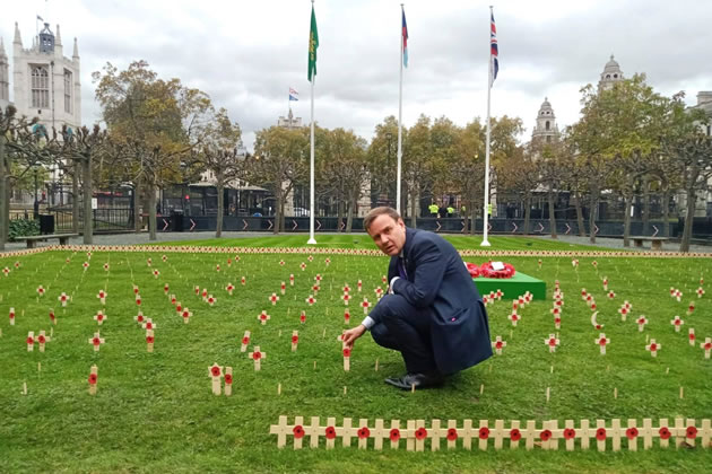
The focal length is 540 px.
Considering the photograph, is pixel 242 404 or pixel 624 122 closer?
pixel 242 404

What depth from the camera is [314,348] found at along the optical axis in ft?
20.9

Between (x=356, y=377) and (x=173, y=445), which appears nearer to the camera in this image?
(x=173, y=445)

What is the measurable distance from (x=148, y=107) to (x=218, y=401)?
138 ft

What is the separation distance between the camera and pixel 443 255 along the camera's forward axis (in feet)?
15.0

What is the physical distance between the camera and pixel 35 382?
507 centimetres

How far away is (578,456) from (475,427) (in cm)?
83

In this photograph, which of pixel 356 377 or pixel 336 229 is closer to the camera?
pixel 356 377

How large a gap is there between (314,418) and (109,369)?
9.27ft

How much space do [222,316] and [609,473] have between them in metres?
6.02

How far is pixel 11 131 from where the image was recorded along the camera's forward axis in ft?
68.8

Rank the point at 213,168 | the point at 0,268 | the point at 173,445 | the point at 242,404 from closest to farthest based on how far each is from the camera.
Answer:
the point at 173,445 → the point at 242,404 → the point at 0,268 → the point at 213,168

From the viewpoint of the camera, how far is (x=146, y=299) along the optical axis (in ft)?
31.3

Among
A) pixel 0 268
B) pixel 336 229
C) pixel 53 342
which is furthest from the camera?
pixel 336 229

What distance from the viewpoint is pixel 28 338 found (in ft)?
19.5

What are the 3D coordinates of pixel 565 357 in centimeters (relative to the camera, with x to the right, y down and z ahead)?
(244, 140, 621)

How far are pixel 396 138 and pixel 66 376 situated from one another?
5164 cm

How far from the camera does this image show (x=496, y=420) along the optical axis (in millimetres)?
4016

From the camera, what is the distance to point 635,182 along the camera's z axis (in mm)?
37031

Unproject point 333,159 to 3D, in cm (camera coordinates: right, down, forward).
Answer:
(-235, -824, 5697)

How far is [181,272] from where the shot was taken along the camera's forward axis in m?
13.4

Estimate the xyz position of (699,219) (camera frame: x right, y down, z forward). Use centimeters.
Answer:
(2066, -105, 3222)

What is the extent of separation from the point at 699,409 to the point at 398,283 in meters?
2.84
